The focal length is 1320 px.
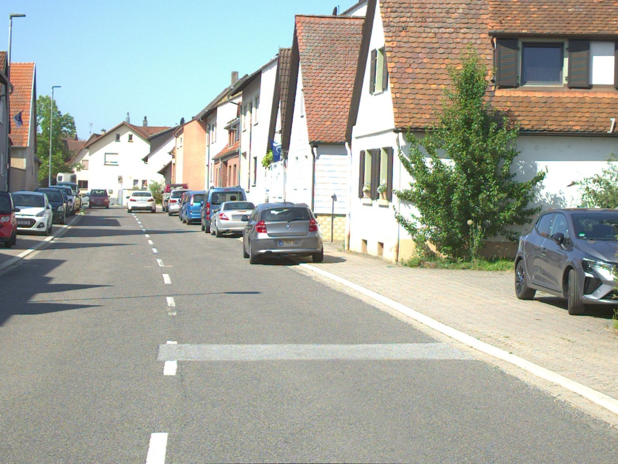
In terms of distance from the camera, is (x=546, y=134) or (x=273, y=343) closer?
(x=273, y=343)

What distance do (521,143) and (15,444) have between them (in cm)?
2330

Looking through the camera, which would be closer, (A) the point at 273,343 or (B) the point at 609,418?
(B) the point at 609,418

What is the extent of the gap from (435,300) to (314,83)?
26.1 m

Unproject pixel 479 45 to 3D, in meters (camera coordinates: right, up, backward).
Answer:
(4.14, 4.48, -32.02)

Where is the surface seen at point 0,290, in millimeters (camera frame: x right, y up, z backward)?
(-5126, -960, -21958)

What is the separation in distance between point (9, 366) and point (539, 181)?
19893 millimetres

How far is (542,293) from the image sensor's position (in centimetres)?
2001

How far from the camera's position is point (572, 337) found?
15.2 metres

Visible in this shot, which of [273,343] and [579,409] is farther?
[273,343]

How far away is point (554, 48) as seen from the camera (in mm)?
31397

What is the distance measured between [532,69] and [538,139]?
1873mm

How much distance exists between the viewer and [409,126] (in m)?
30.6

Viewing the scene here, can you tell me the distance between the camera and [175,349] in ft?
46.0

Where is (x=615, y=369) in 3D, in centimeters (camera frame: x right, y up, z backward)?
(288, -128, -1246)

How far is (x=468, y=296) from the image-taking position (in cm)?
2096

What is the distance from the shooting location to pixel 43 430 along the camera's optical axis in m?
9.03

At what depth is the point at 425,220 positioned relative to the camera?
30787 millimetres

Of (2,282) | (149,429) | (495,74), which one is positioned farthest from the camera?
(495,74)

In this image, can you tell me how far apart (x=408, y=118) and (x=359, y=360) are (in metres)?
18.0

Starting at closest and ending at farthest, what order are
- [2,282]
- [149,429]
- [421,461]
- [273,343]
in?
[421,461], [149,429], [273,343], [2,282]

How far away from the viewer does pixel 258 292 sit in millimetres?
21807

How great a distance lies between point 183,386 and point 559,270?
30.2ft
